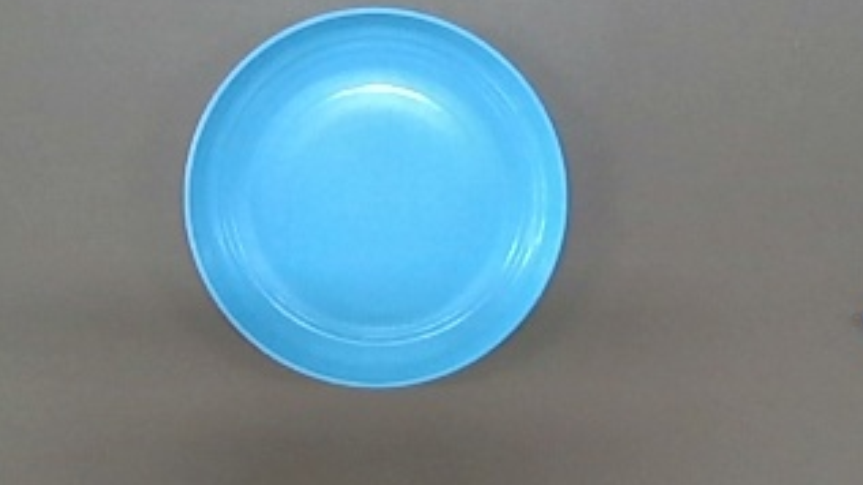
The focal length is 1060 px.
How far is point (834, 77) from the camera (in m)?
0.566
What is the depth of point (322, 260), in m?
0.567
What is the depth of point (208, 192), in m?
0.546
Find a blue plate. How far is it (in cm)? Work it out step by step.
Pixel: (374, 197)
Opposite edges: (183, 198), (567, 198)
Size in pixels = 567 - 183 = 384 px
Real size: about 19.8 cm
Depth = focal length * real size / size in pixels = 1060 * 19.8 / 384 = 54.7 cm
